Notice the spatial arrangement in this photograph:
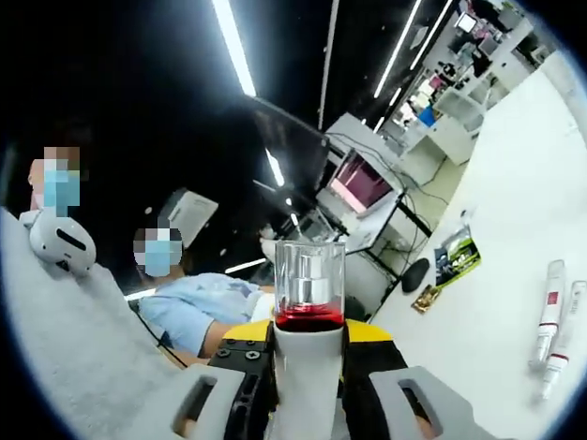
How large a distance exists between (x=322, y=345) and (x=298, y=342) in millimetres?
12

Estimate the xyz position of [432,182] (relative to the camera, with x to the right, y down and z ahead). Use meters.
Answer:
(2.336, -0.683, 2.728)

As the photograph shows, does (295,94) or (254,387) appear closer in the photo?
(254,387)

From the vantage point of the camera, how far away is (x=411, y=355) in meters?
0.23

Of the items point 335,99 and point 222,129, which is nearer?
point 222,129

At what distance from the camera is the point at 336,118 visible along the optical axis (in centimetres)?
444.8

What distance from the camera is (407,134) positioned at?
2668 millimetres

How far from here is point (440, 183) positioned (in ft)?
7.88

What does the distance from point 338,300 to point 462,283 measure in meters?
0.32

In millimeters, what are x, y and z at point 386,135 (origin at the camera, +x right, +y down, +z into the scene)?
(2425, -2294, 4519)

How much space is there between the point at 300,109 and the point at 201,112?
2092mm

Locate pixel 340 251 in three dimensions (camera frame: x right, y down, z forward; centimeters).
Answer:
(2.2, 1.5, 9.1)

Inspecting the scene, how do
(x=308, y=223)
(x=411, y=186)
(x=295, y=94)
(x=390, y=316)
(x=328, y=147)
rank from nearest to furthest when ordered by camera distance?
(x=390, y=316)
(x=328, y=147)
(x=295, y=94)
(x=411, y=186)
(x=308, y=223)

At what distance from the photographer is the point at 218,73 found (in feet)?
5.05

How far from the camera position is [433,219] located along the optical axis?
1925 mm

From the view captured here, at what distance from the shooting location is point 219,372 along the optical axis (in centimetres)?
5.3

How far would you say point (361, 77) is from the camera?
140.71 inches

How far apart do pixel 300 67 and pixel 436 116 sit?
2098mm

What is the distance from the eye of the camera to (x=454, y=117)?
1242 mm

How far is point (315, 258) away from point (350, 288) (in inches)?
69.57

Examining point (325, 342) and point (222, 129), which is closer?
point (325, 342)

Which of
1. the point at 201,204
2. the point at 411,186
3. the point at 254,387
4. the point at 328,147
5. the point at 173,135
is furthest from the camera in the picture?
the point at 411,186

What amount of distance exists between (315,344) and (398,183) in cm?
69.6
